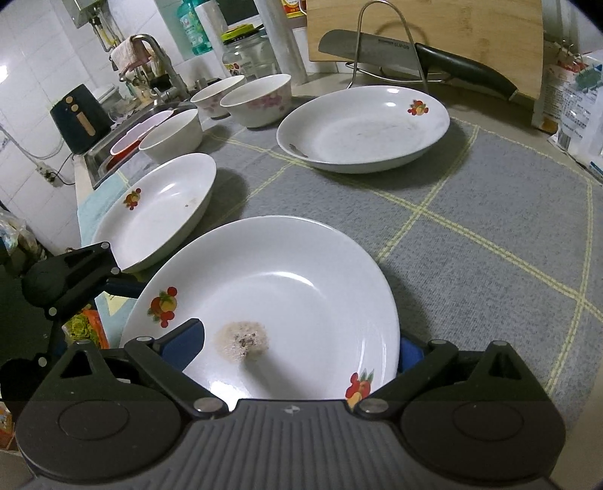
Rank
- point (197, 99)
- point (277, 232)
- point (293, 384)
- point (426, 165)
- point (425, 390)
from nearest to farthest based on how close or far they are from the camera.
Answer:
point (425, 390) < point (293, 384) < point (277, 232) < point (426, 165) < point (197, 99)

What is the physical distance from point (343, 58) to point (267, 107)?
0.145m

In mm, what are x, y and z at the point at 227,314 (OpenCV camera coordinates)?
(-45, 39, 187)

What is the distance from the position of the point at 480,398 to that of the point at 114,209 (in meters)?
0.397

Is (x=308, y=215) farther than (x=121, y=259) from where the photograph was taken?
No

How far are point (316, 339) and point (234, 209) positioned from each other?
16.3 centimetres

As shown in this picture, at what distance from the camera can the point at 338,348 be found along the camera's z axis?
14.7cm

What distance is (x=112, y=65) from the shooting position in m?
0.599

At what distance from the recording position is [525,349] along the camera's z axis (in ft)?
0.372

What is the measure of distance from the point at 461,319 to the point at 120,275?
24.0 cm

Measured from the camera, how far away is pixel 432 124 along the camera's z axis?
0.236 m

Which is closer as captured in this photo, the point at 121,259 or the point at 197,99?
the point at 121,259

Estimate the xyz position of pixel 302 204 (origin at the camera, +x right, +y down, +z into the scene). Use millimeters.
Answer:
(9, -47, 242)

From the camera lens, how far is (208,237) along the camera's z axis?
0.203 meters

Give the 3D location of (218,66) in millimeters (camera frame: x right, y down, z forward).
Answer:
(-231, -594, 702)

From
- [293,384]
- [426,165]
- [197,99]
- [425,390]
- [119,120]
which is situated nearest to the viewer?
[425,390]

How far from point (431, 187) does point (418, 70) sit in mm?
181

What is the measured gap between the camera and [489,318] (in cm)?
13.3

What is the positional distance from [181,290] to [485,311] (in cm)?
21.1

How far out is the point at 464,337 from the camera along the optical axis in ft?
0.437

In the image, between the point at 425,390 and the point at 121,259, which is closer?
the point at 425,390

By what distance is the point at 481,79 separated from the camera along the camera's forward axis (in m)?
0.201

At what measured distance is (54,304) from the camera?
0.479 ft
